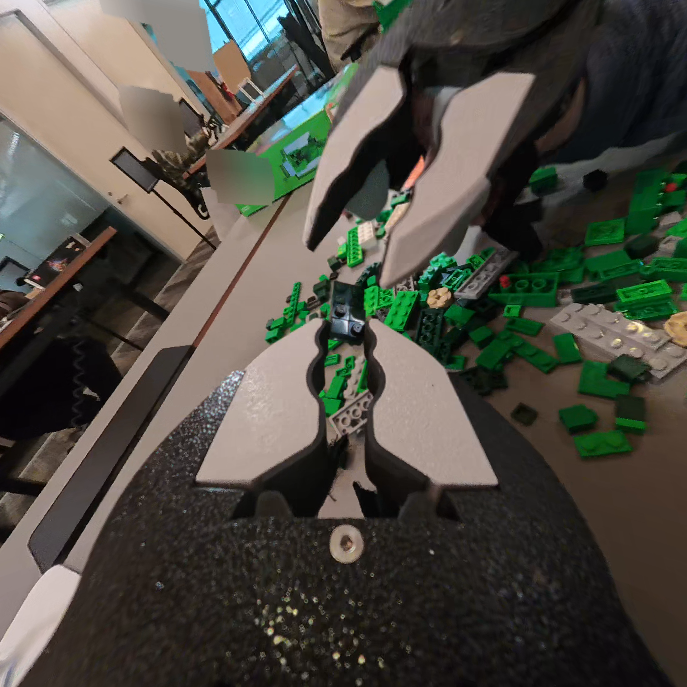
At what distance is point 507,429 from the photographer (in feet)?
0.247

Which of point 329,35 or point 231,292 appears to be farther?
point 329,35

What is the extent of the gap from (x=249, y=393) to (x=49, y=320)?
1652 millimetres

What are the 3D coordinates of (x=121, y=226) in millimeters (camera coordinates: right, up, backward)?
(-2593, 1367, -3372)

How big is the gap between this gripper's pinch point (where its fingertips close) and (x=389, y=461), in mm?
85

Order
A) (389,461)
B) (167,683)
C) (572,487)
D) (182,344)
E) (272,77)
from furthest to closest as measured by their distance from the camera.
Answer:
1. (272,77)
2. (182,344)
3. (572,487)
4. (389,461)
5. (167,683)

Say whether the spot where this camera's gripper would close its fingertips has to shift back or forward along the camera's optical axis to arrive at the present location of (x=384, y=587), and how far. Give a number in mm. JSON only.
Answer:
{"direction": "back", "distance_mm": 99}

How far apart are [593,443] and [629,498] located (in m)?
0.020

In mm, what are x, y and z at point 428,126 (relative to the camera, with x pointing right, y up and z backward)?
(46, 118, -156)

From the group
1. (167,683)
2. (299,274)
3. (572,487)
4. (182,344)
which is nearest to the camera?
(167,683)

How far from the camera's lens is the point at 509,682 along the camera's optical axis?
0.120 feet

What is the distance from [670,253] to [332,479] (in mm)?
207

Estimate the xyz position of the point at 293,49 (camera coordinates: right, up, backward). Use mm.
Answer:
(-725, 4245, -4157)

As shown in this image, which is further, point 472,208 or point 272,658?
point 472,208

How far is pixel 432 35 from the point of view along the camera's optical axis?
12.6cm

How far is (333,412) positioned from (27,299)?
1.983 metres

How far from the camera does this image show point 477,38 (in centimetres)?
11.6

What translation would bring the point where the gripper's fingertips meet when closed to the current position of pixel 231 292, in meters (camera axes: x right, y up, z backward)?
(-0.162, 0.066, -0.274)

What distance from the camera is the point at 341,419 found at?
173mm

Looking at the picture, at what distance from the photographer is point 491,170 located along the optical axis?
0.350 ft

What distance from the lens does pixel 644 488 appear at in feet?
0.335

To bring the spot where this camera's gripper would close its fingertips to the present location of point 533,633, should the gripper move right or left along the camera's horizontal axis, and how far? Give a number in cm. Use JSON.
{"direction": "right", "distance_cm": 2.7}

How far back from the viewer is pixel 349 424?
0.559 ft

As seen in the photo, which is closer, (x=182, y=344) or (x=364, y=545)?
(x=364, y=545)

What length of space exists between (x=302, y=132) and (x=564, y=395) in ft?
1.657

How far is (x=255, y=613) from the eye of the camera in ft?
0.138

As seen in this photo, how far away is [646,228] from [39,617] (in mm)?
492
